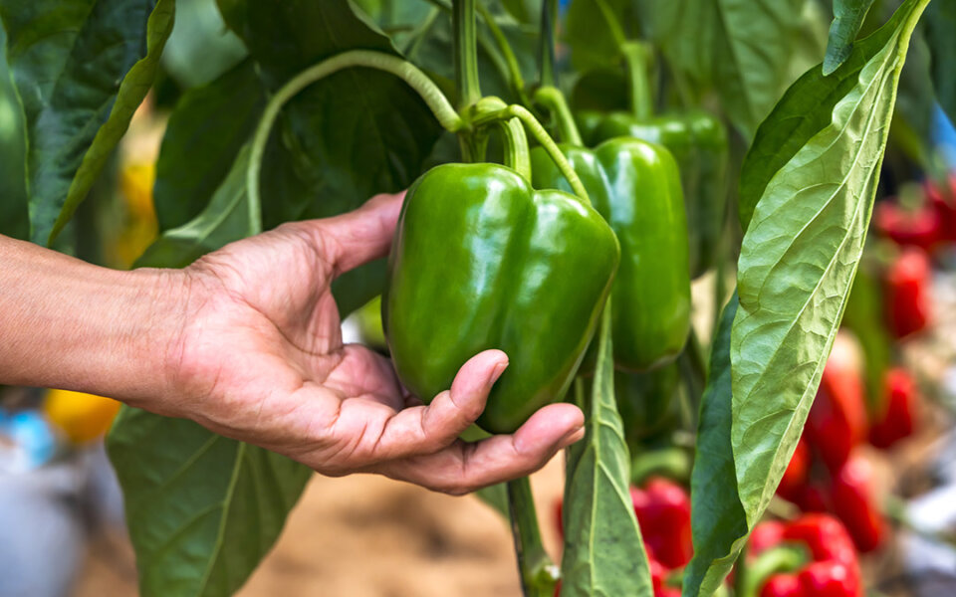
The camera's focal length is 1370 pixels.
Looking at this photo, what's the depth of the red bell pepper at (837,410)? Use a full sentence. -> The distance between the lens and the red bell pepper at (837,410) is 90.7 centimeters.
Estimate the true distance between the surface at (702,251) and the surface at (524,387). Use a full sentence. -> A straight line from the surface at (702,251) to the surface at (524,387) would be 17.8 centimeters long.
what depth is the green bell pepper at (494,285) at
Use a full sentence. -> From the viewpoint of this photo, the green bell pepper at (494,285) is 44.3 centimeters away.
i need the depth for the surface at (494,183)
Use a full sentence. -> From the look of it, the surface at (494,183) is 43.7 centimeters from the camera.
Find the depth of the surface at (539,416). Answer in a sentence. -> The distance from the camera to the surface at (539,416) comes out to 44.4 centimeters.
does the camera sit more than 40 centimeters from the surface at (702,251) -> Yes
what depth is the surface at (524,387) at
Use a full sentence. -> The range from the camera to the surface at (524,387) is 44.5 centimeters.
